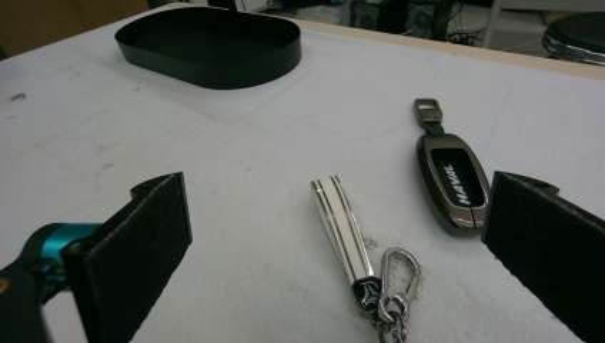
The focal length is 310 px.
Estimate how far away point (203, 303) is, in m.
0.17
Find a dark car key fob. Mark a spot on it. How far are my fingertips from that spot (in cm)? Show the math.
Where the fingertips would meet: pixel (326, 189), depth: about 11.2 cm
Dark car key fob: pixel (454, 177), depth: about 20.5 cm
Ahead = object depth - fingertip depth = 20.5 - 11.2 = 9.3 cm
Right of the fingertips: about 9.2 cm
Down from the fingertips: about -0.2 cm
Total distance = sqrt(ahead^2 + right^2 + down^2) = sqrt(9.3^2 + 9.2^2 + (-0.2)^2) = 13.1 cm
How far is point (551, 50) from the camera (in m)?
0.84
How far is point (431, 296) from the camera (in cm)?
16.2
